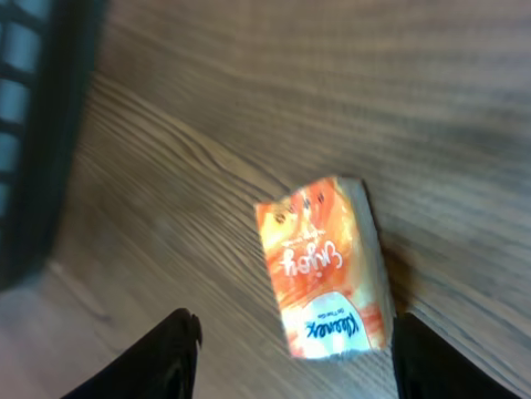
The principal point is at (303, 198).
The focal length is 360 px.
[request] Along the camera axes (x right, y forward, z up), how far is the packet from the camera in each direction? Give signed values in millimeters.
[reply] [5, 160, -13]
